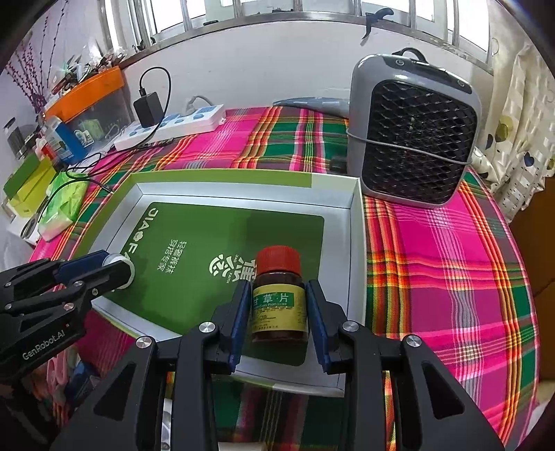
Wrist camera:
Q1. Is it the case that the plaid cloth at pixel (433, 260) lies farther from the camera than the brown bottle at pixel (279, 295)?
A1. Yes.

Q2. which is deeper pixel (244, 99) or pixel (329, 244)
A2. Pixel (244, 99).

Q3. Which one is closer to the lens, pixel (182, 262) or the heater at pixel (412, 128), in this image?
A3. The heater at pixel (412, 128).

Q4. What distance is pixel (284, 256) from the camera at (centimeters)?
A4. ~12.0 cm.

